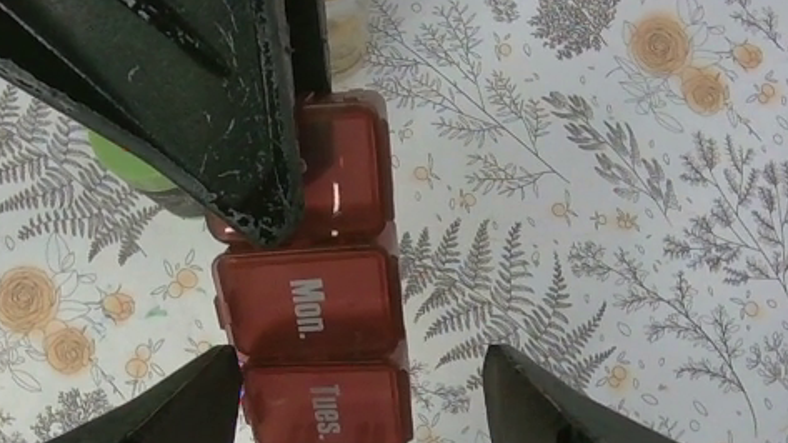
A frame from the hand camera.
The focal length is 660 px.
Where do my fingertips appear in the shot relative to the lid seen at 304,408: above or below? Above.
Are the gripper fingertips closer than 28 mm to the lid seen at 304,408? Yes.
